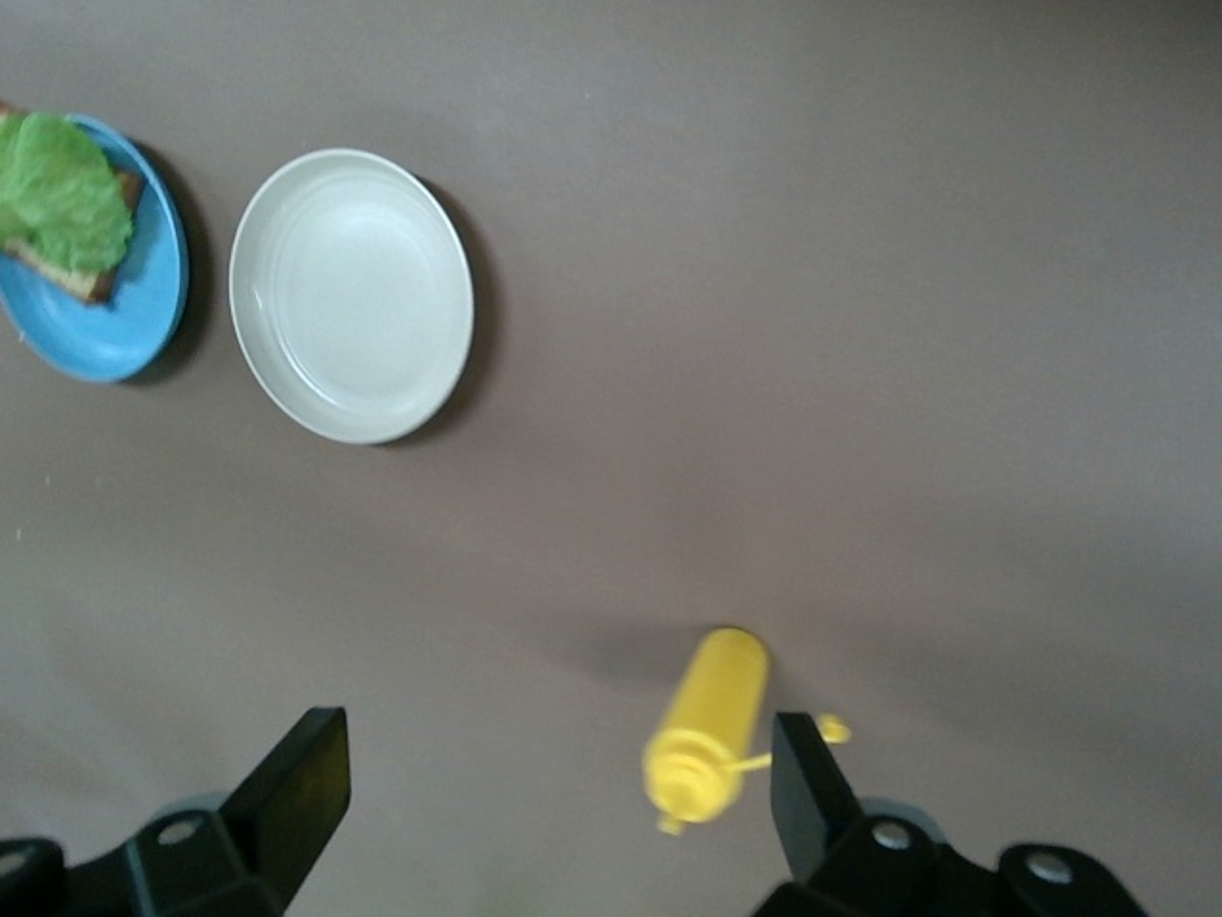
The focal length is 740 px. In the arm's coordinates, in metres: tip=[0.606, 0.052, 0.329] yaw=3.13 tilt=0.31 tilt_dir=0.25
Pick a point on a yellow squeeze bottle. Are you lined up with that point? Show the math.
Yellow squeeze bottle: at (697, 746)
Spot straight below the gripper: (748, 457)
Offset right in the picture ≈ -0.007 m
Offset up in the picture ≈ -0.124 m
Picture right, in the arm's axes = (cos(yaw), sin(yaw)) = (cos(3.13), sin(3.13)) = (-1.000, 0.012)
Picture up, in the arm's axes = (-sin(yaw), cos(yaw)) = (-0.012, -1.000)
Move = offset right × picture right + offset up × picture up = -0.007 × (-1.000, 0.012) + (-0.124) × (-0.012, -1.000) = (0.008, 0.124) m
Goal = tip + move = (0.606, 0.052) + (0.008, 0.124) = (0.614, 0.176) m
Distance to move = √(0.008² + 0.124²) = 0.124 m
Lined up (within 0.02 m)? 0.124 ≥ 0.02, so no
